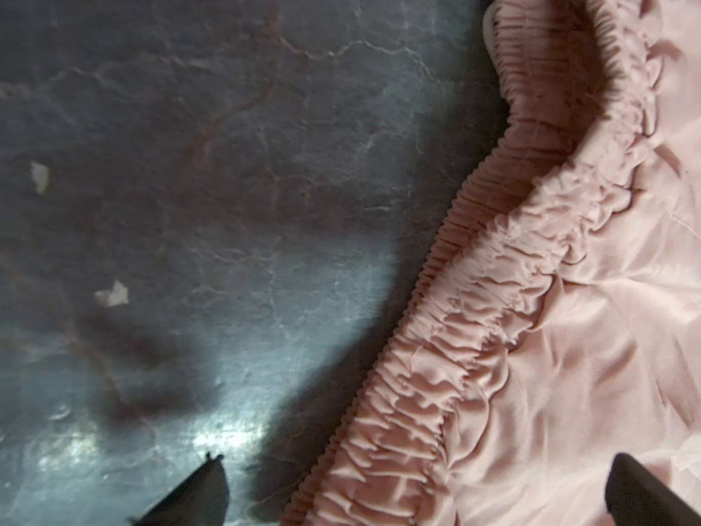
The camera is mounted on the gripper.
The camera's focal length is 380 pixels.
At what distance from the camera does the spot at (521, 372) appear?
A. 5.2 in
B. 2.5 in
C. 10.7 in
A
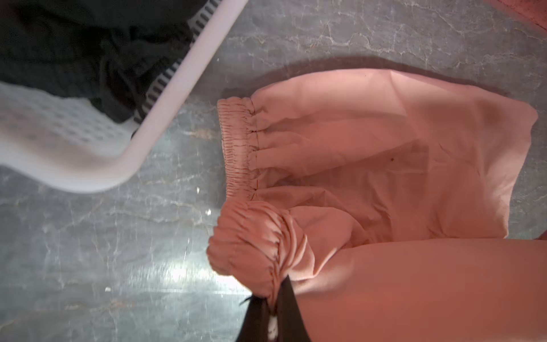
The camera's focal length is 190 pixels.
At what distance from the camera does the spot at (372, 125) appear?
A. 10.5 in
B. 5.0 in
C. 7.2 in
A
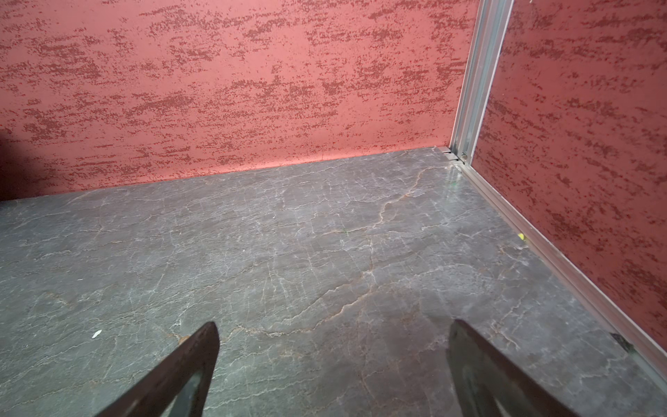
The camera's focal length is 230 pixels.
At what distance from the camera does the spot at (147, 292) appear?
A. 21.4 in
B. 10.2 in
B
